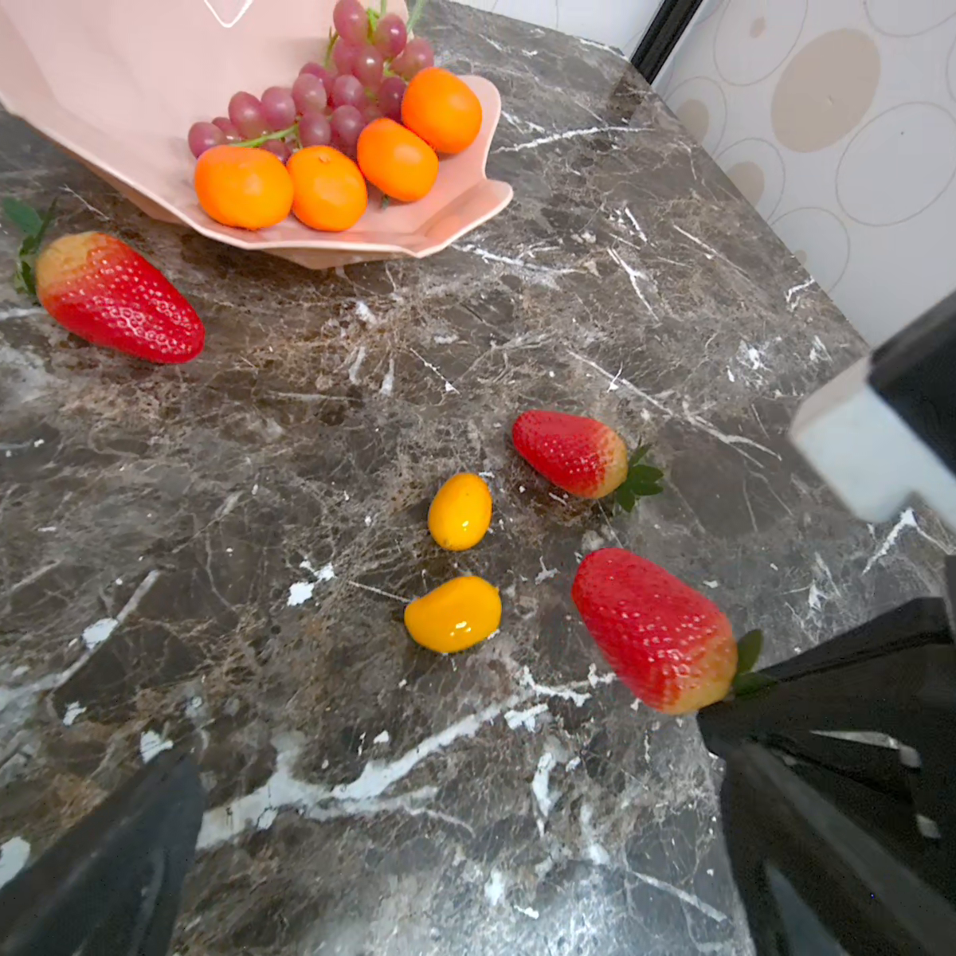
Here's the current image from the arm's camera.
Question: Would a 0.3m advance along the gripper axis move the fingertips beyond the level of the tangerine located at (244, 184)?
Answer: yep

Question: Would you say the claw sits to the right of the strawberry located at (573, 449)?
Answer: nope

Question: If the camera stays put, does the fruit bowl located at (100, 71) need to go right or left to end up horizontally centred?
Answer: right

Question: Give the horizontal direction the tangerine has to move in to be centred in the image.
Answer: right

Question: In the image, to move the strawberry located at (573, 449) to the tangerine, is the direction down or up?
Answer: up

